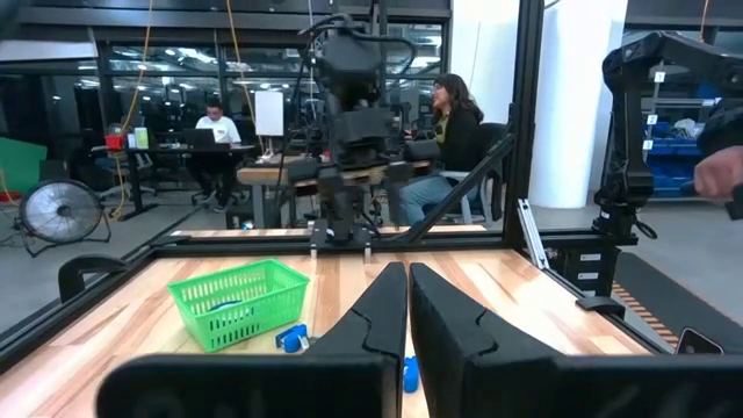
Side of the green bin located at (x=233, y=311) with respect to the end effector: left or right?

Left.

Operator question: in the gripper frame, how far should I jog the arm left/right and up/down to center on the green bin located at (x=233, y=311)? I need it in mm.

Left: 176 millimeters, then down: 205 millimeters.

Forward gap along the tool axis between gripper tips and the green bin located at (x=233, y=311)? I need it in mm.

About 278 millimeters.

